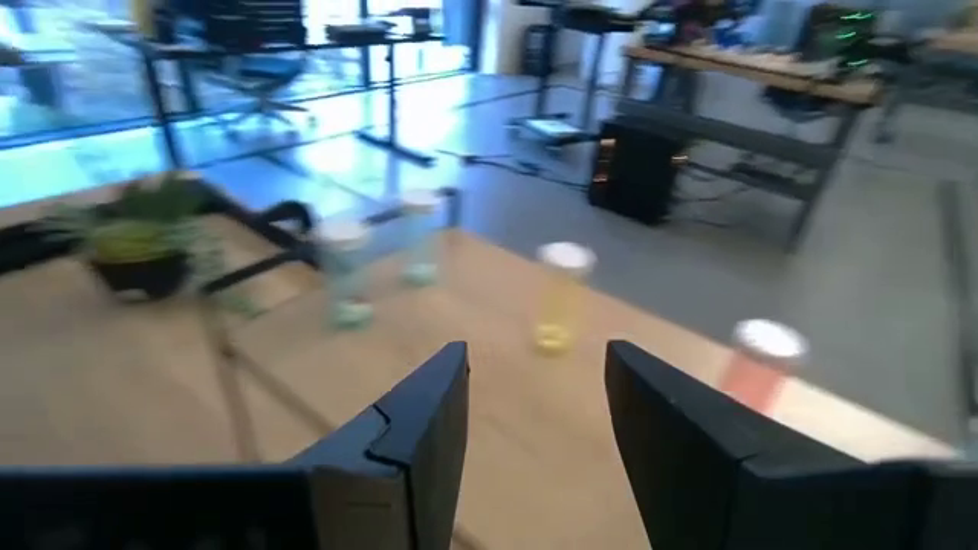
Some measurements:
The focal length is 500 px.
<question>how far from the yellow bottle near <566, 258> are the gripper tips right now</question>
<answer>0.157 m.</answer>
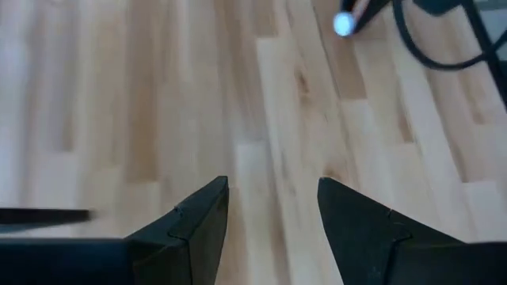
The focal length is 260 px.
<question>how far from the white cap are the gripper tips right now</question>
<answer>0.287 m.</answer>
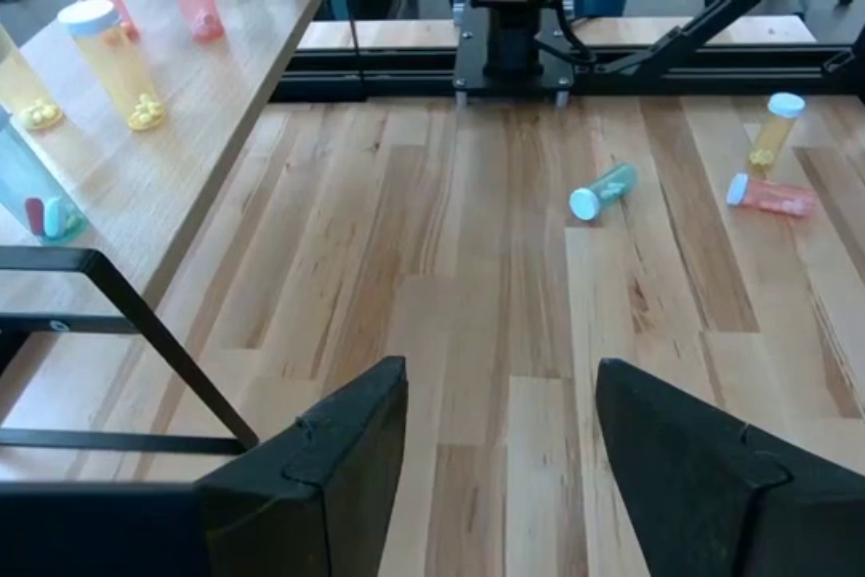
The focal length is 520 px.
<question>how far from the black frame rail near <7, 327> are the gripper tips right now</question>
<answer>0.230 m.</answer>
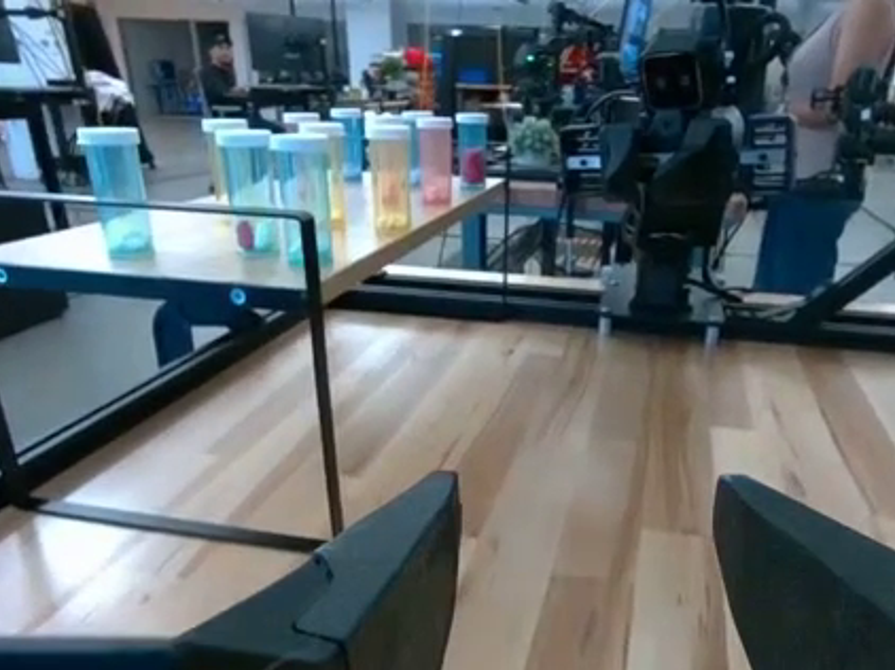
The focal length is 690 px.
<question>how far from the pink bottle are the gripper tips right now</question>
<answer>0.447 m.</answer>
